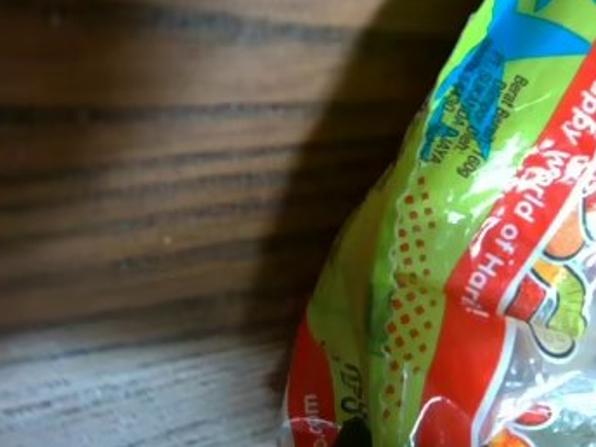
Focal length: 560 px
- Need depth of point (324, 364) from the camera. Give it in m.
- about 0.089 metres
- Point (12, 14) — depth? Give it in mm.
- about 67 millimetres
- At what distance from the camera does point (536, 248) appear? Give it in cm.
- about 7.4 centimetres
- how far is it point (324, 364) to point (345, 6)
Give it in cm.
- about 5.3 centimetres
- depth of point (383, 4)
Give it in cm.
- about 7.9 centimetres
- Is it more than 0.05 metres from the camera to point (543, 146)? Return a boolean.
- true
